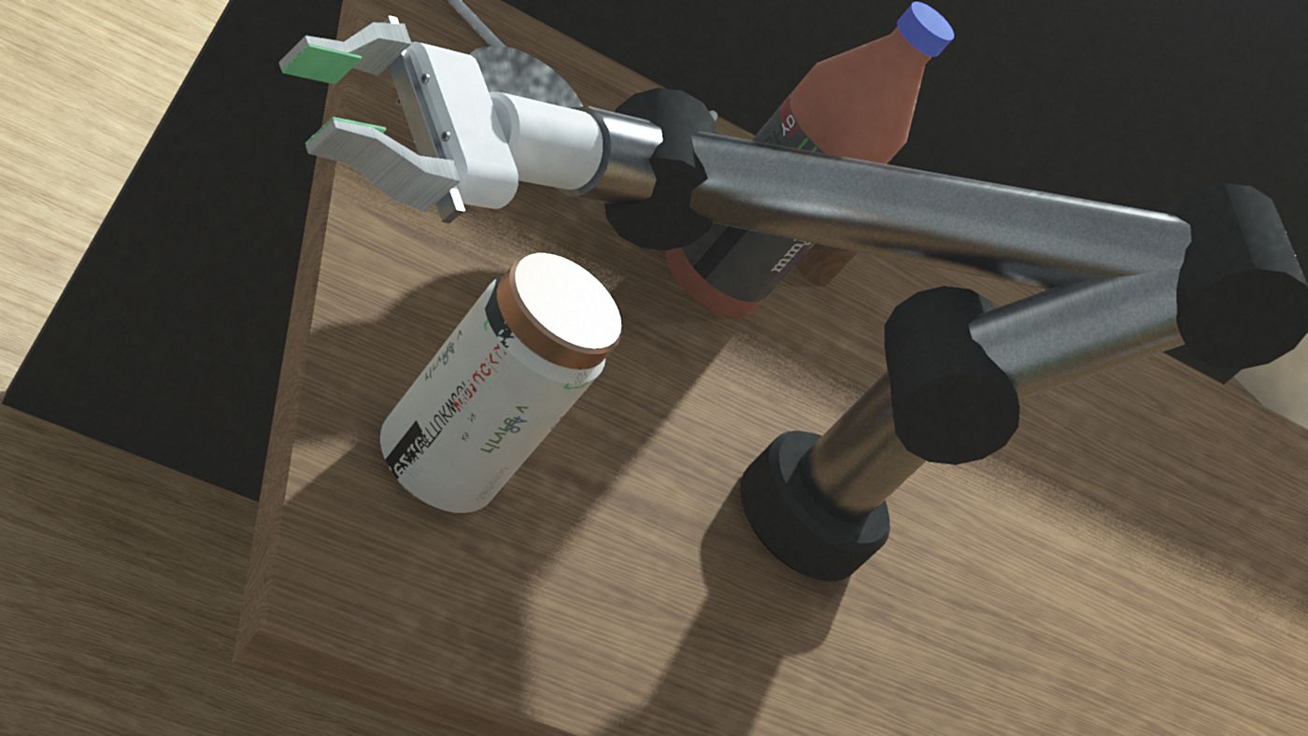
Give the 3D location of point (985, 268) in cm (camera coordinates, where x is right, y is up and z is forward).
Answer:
(17.1, 5.1, 94.2)

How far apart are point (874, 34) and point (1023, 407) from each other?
45.1 cm

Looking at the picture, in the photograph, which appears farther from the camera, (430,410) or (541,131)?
(541,131)

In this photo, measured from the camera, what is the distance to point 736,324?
1.123 metres

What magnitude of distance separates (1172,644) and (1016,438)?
167mm

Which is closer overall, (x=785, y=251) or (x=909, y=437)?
(x=909, y=437)

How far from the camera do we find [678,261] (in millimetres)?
1115

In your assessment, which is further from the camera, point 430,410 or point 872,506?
point 872,506

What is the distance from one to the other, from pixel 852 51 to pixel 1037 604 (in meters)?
0.353

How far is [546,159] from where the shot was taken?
0.935 m

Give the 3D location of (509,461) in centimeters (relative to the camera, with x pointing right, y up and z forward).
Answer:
(-6.7, -4.3, 84.5)

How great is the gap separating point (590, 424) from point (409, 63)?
0.700ft

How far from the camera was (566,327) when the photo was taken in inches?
31.52

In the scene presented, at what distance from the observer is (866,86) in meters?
1.027

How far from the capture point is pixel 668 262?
1.122m

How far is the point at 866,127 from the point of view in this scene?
1031 mm

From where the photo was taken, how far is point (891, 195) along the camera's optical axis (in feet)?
3.127
